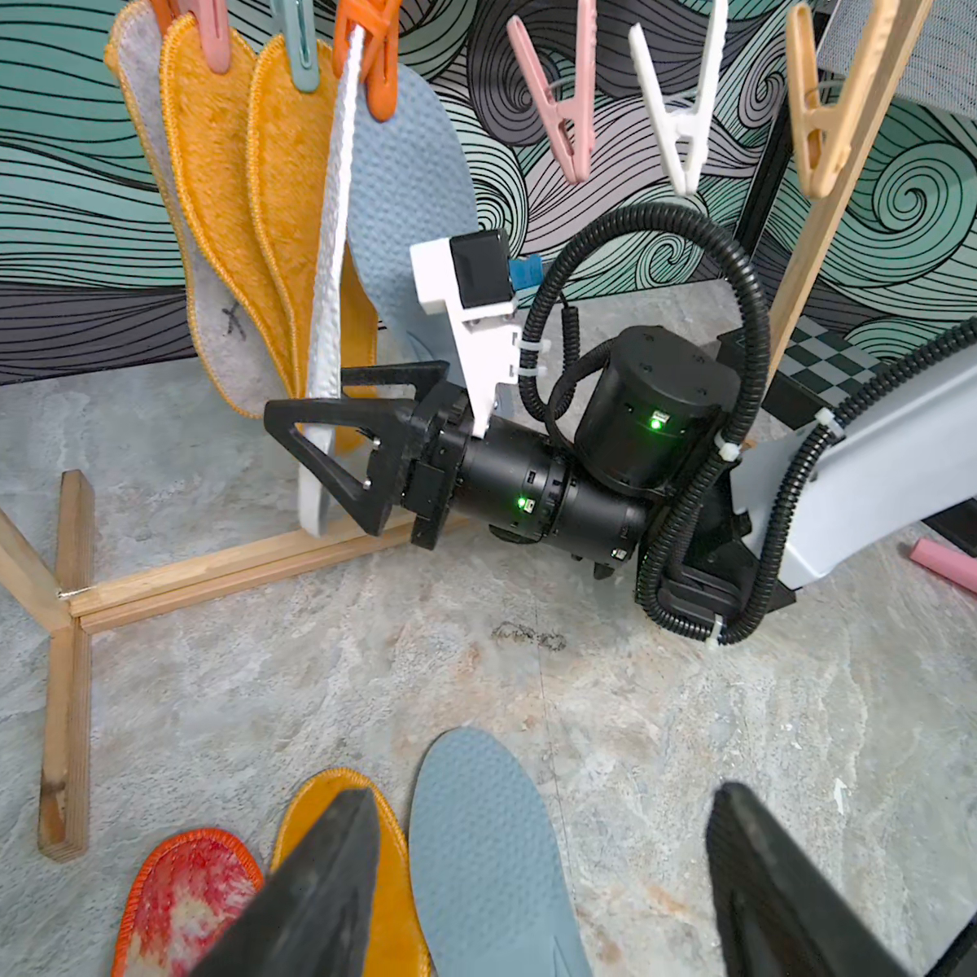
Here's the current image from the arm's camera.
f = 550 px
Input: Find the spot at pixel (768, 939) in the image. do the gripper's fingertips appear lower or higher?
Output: Higher
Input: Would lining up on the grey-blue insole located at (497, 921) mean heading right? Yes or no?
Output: No
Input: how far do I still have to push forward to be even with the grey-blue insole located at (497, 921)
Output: About 102 mm
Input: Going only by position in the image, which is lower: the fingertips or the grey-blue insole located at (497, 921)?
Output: The grey-blue insole located at (497, 921)
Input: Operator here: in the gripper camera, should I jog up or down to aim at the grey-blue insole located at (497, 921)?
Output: Down
